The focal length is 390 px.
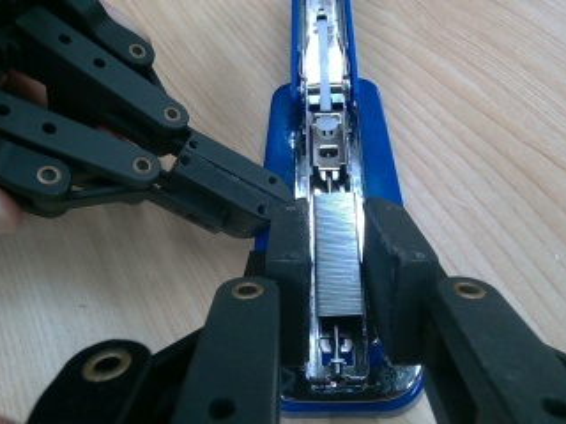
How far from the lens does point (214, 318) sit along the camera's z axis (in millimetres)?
62

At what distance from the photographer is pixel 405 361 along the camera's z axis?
0.074 metres

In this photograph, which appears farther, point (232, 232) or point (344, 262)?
point (232, 232)

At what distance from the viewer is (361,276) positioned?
3.72 inches

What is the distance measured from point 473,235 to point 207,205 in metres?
0.099

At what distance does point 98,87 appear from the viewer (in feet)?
0.361

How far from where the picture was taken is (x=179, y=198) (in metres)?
0.116

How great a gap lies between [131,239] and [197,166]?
6.4cm

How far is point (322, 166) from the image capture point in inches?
4.65

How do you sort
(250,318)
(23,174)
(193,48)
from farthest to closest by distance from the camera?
(193,48) > (23,174) > (250,318)

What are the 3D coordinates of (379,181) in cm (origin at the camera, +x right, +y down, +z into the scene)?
(3.7, -1.2, 14.4)

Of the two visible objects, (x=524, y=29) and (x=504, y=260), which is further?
(x=524, y=29)

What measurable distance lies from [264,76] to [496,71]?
11.2 cm

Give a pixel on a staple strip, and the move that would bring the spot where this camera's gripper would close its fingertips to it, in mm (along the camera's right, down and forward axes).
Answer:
[338,257], offset (-1, 5, -15)

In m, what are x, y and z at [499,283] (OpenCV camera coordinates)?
(0.078, 0.026, 0.133)

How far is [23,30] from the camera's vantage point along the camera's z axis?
0.340 ft

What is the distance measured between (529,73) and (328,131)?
11.7cm

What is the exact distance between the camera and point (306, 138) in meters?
0.135
